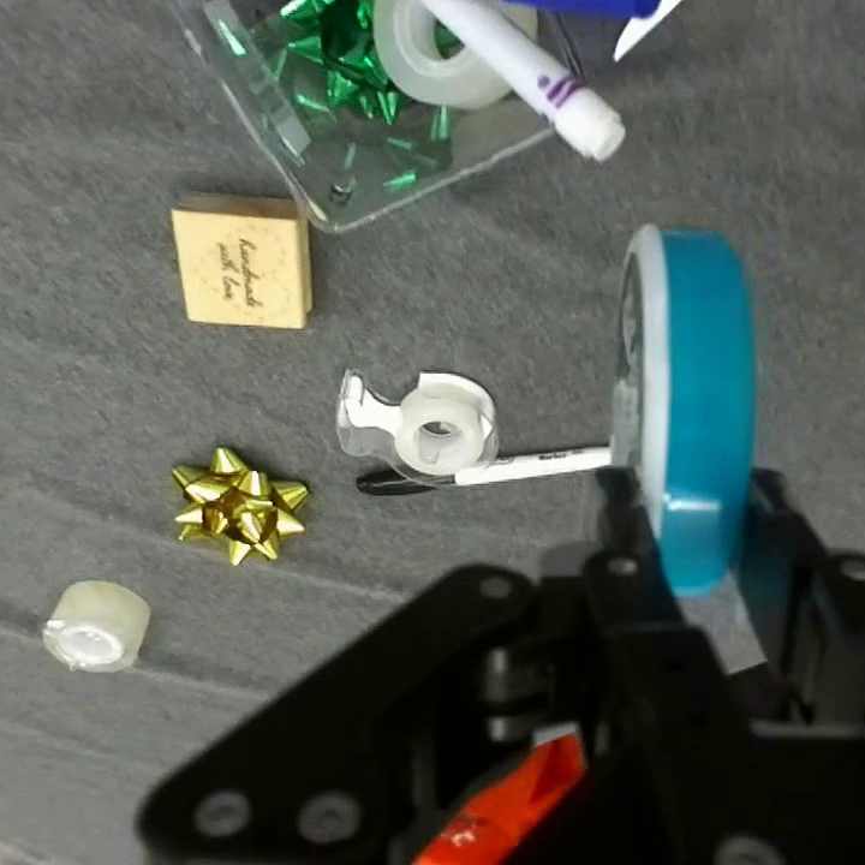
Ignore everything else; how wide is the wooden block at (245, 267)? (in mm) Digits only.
54
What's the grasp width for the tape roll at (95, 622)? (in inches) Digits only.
2.1
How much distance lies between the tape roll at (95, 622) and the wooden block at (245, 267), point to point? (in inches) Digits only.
10.5
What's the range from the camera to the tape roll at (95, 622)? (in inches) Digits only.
20.2
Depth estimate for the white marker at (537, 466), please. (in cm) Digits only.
46.4
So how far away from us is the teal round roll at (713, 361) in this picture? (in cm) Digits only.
15.7
